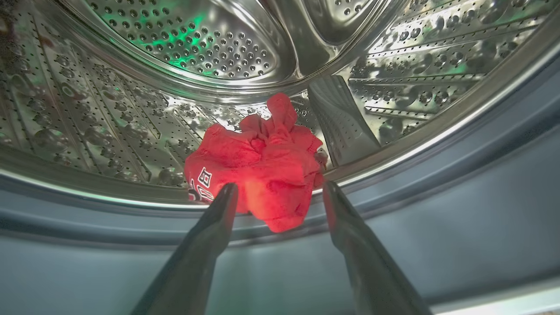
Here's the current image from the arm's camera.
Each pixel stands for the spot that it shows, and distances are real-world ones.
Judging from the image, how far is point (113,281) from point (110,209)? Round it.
About 6 centimeters

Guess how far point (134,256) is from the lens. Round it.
About 15 centimeters

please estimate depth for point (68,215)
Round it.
About 15 centimeters

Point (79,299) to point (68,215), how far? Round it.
About 6 centimeters

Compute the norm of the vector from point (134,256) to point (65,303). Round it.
About 4 centimeters

